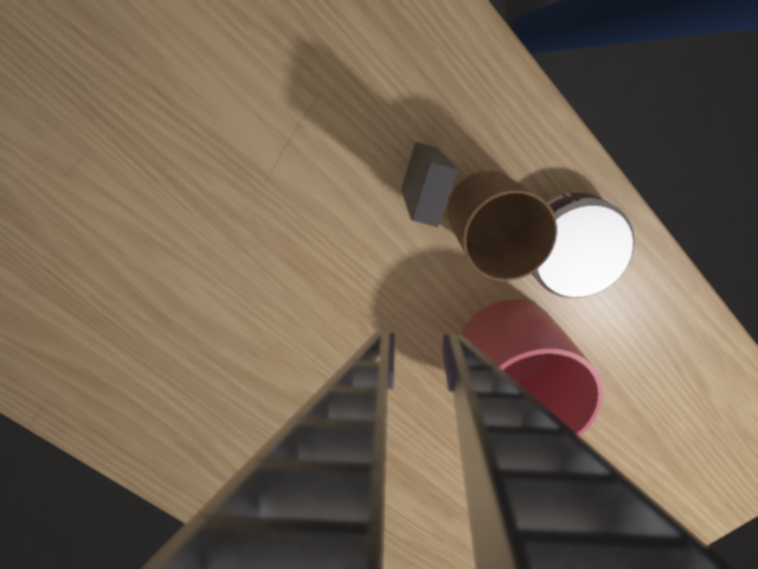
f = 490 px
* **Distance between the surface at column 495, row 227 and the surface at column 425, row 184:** 0.127 meters
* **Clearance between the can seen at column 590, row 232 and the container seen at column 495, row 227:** 0.005 meters
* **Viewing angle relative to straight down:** 23 degrees
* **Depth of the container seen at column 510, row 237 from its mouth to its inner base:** 0.072 meters
